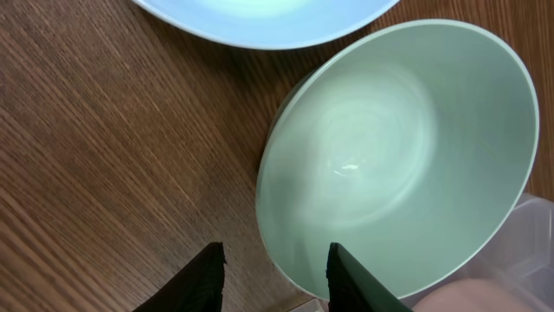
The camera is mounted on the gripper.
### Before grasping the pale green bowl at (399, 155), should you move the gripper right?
Yes.

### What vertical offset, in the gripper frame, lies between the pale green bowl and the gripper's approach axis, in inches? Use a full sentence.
For the arm to point straight at the pale green bowl, its up/down shift in the gripper's own frame is 0.2 inches up.

